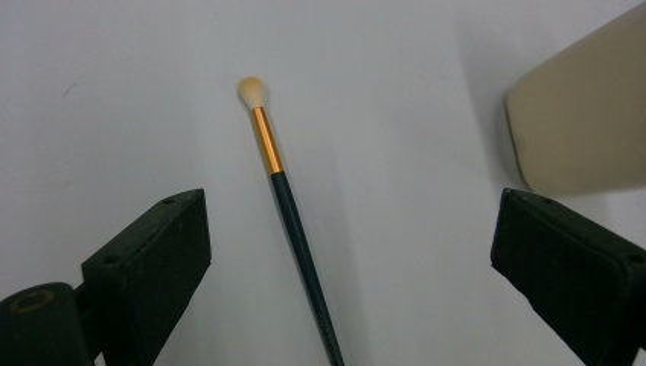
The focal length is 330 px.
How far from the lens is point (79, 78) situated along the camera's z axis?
0.506ft

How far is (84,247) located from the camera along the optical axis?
0.141 meters

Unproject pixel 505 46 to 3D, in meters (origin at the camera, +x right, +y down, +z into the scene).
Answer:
(0.128, -0.095, 0.229)

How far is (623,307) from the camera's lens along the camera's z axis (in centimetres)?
6.0

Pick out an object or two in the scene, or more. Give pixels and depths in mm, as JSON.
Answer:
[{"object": "thin brush", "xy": [288, 206], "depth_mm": 162}, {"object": "white table", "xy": [113, 98], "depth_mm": 156}]

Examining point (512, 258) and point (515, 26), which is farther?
point (515, 26)

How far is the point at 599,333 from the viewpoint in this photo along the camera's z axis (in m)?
0.066

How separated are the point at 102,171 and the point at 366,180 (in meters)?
0.128

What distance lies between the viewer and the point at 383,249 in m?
0.176

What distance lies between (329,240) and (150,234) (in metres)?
0.109

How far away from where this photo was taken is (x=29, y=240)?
137mm

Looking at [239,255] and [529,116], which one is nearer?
[239,255]

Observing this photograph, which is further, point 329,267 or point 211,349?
point 329,267

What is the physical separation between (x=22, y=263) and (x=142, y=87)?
0.297 ft

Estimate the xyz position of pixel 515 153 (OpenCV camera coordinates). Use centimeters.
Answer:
(12.5, -1.9, 21.2)

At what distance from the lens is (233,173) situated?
16.4cm

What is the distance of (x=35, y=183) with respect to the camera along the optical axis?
14.1 cm
